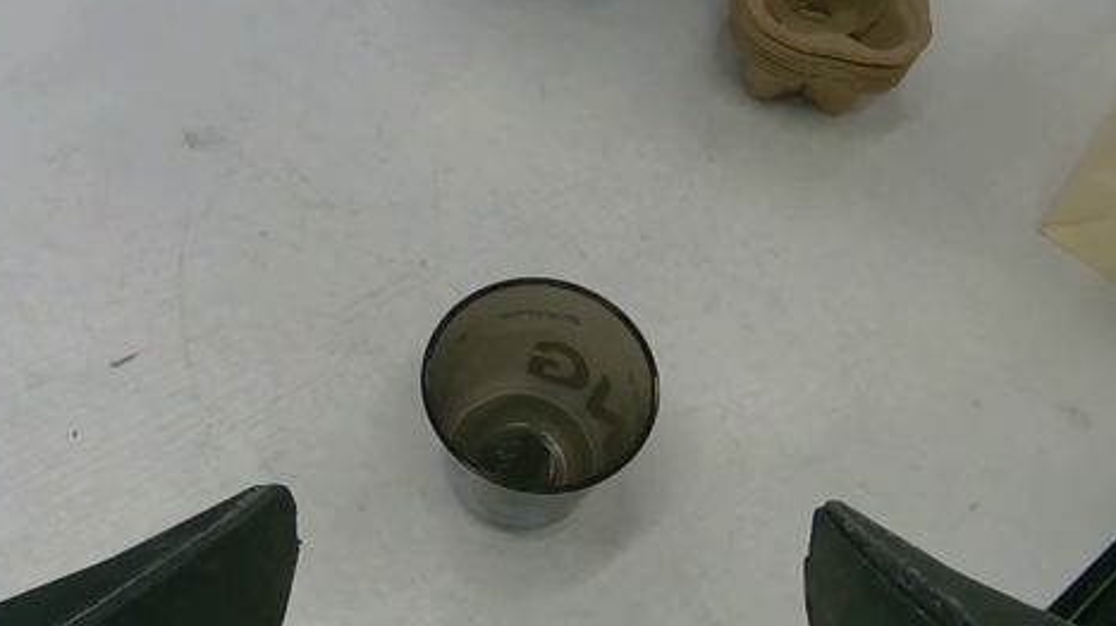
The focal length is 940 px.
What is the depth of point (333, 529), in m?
0.41
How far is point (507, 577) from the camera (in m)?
0.41
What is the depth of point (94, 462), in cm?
40.4
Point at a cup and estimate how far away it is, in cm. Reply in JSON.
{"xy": [538, 371], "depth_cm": 41.6}
